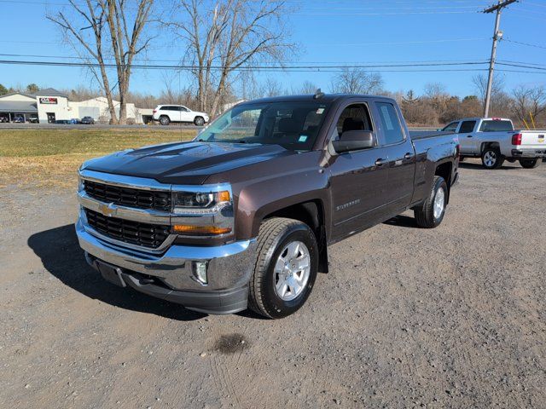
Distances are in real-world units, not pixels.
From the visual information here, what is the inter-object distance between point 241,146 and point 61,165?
10553mm

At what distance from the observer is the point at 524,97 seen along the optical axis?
54.6m

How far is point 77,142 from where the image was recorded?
2184cm

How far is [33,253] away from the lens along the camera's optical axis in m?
5.09

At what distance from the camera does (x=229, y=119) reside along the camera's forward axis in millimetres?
4922

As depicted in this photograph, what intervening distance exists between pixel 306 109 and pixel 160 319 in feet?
8.18

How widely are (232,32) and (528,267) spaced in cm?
3724

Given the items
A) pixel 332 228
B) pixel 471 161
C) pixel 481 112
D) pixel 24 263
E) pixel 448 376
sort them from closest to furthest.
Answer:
pixel 448 376
pixel 332 228
pixel 24 263
pixel 471 161
pixel 481 112

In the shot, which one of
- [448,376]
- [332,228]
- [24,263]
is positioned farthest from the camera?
[24,263]

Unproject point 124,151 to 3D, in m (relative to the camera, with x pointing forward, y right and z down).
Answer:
(3.99, -1.45, -0.52)

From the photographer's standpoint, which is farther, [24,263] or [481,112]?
[481,112]

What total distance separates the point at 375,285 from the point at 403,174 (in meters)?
1.60

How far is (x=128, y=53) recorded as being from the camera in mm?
41062

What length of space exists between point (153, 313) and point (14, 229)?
372 cm

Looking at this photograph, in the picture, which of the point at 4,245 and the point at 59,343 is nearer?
the point at 59,343

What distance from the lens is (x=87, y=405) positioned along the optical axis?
2525 mm

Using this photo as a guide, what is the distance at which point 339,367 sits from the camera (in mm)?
2875

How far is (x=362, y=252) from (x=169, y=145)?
8.93 feet

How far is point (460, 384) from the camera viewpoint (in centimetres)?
268

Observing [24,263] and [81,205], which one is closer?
[81,205]

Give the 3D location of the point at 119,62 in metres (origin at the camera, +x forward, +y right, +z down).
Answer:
(40.97, -15.28, -14.18)

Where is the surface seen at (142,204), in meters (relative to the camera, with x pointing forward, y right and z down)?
(3.01, -0.96, 0.00)

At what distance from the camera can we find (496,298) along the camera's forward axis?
3.92 meters
